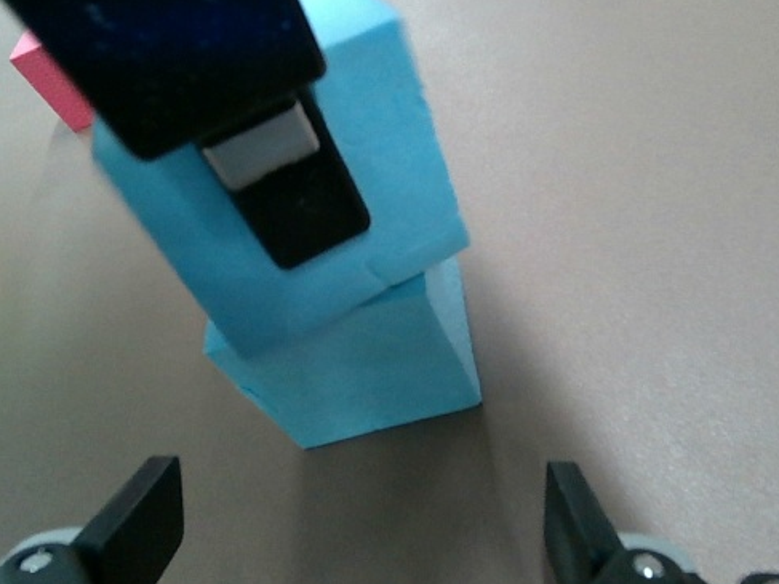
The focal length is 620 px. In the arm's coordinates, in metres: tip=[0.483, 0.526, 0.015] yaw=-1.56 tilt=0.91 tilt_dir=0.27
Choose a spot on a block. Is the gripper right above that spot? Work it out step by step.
Block: at (394, 365)
Going straight down, the gripper lands at: (402, 508)
Error right in the image ≈ 0.010 m
Error up in the image ≈ 0.026 m
Image right, in the arm's axes = (cos(yaw), sin(yaw)) = (cos(-1.56), sin(-1.56)) = (0.011, -1.000)
Image up, in the arm's axes = (-sin(yaw), cos(yaw)) = (1.000, 0.011)
Move = error right * image right + error up * image up = 0.010 * (0.011, -1.000) + 0.026 * (1.000, 0.011) = (0.026, -0.010) m
Target = tip + move = (0.483, 0.526) + (0.026, -0.010) = (0.509, 0.516) m
Distance to move = sqrt(0.026^2 + (-0.010)^2) = 0.028 m
Lined up (within 0.02 m)? 0.028 >= 0.02, so no
